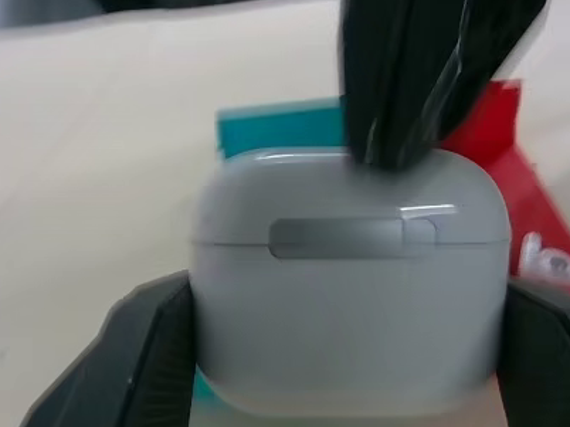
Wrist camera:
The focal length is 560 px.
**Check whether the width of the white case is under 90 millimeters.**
Yes

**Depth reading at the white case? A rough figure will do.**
86 millimeters

